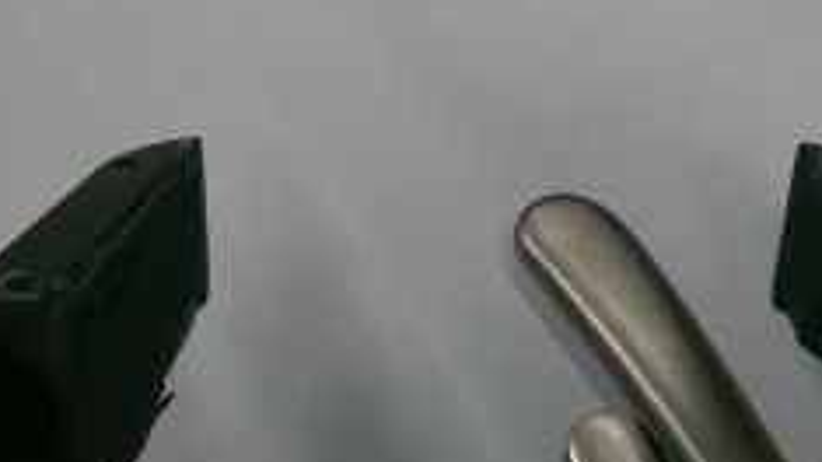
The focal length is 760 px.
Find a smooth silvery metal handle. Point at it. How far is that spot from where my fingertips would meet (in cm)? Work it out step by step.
Where the fingertips would meet: pixel (475, 166), depth ≈ 11.2 cm
Smooth silvery metal handle: pixel (582, 253), depth ≈ 12.4 cm
Forward = object depth − fingertip depth = 12.4 − 11.2 = 1.2 cm
Right of the fingertips ≈ 1.8 cm
Down from the fingertips ≈ 1.5 cm
Straight-line distance = √(forward² + right² + down²) = √(1.2² + 1.8² + 1.5²) = 2.6 cm
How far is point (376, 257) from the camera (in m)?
0.129
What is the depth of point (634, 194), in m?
0.133
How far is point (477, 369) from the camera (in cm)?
11.7
